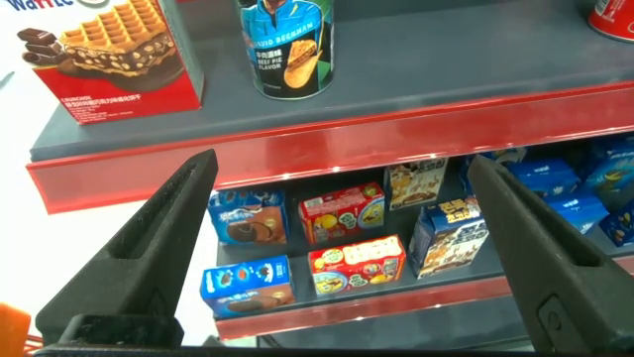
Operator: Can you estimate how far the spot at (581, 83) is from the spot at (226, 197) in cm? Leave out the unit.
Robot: 51.9
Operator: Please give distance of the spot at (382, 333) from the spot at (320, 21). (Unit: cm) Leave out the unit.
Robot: 89.2
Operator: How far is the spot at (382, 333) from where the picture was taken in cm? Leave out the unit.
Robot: 90.6
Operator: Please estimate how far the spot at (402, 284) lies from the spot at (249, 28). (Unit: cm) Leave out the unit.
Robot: 48.4
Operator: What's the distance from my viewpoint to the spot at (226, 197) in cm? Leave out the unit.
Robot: 59.5
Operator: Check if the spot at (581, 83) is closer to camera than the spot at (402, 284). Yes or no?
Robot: yes
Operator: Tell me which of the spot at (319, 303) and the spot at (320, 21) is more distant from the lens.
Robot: spot at (319, 303)
